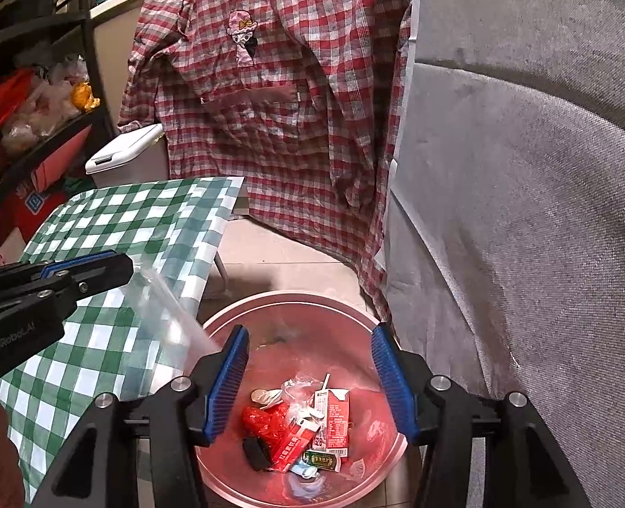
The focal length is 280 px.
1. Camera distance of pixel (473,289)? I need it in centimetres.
It's roughly 19.6 centimetres from the lens.
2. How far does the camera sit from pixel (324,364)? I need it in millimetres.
About 401 millimetres from the camera.
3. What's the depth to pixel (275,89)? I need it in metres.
Somewhere near 0.515 metres.
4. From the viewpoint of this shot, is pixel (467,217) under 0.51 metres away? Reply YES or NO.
YES
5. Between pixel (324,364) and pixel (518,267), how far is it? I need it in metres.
About 0.326 metres apart.
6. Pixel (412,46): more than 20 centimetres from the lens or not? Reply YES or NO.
YES
